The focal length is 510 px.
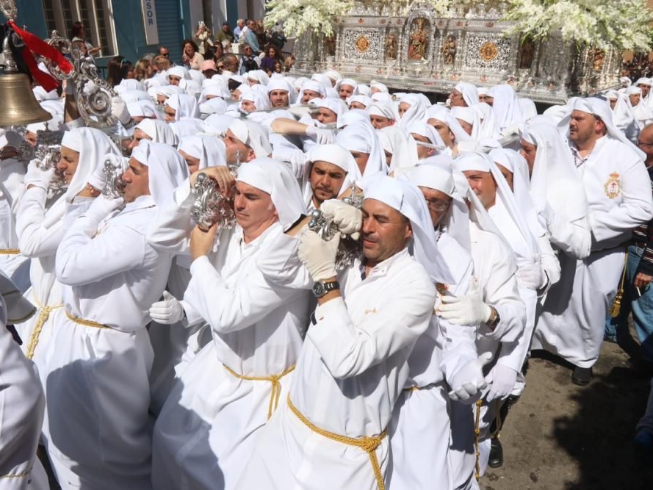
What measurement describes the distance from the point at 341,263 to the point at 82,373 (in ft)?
6.12

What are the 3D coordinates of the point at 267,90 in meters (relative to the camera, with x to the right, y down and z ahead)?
(-1.02, -2.69, 9.00)

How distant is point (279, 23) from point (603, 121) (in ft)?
54.1

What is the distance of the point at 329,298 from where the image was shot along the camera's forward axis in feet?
7.17

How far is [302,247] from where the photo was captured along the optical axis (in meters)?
2.21

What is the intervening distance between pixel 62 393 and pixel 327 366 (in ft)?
6.51

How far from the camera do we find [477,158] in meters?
3.63

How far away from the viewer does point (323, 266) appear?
220 cm

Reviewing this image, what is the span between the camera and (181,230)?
2.89 metres

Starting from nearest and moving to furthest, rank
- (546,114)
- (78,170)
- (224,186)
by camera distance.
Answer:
(224,186), (78,170), (546,114)

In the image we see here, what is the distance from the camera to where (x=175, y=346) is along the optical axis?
3965 mm

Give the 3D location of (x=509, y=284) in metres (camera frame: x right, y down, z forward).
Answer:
(1.16, 0.25, 3.22)

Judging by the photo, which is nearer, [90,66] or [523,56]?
[90,66]

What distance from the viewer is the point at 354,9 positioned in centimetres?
1355

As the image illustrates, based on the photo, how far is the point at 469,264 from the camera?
3.03 m

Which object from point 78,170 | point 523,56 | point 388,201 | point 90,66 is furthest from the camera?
point 523,56

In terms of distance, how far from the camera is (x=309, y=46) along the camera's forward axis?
14138 millimetres

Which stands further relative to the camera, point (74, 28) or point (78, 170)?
point (74, 28)

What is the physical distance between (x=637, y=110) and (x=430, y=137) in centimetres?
851

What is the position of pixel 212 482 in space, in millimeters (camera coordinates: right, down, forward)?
(-596, 1245, 2719)

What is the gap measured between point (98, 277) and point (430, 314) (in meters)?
1.89

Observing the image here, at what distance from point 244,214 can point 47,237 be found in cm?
161
